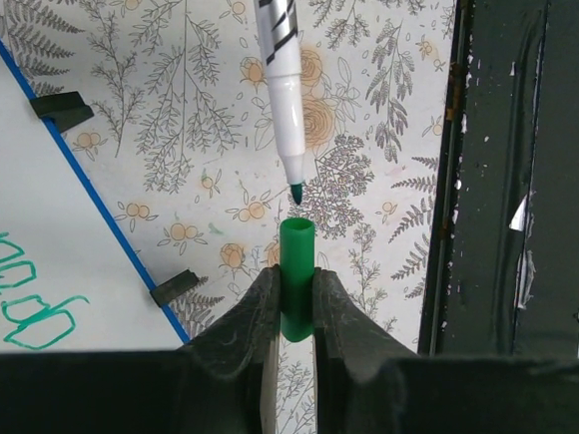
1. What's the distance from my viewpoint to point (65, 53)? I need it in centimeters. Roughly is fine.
32cm
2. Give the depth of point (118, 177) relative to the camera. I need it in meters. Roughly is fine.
0.32m
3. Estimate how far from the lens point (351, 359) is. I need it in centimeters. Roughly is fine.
7cm
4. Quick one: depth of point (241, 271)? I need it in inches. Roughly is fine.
13in
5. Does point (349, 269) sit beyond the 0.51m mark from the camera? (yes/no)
No
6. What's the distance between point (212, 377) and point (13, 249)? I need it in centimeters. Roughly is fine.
25cm
